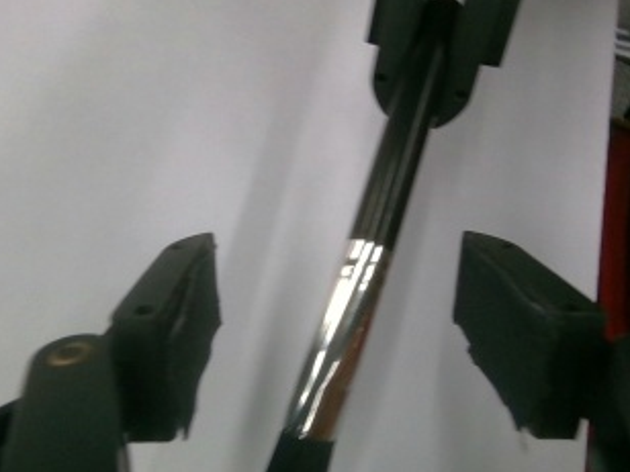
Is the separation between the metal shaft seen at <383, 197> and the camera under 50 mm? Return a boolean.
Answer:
False
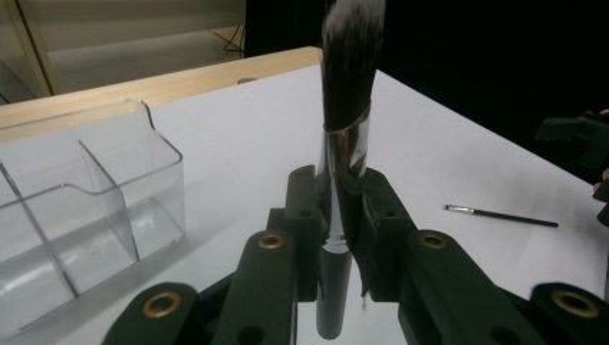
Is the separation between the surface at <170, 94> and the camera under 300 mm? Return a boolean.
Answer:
False
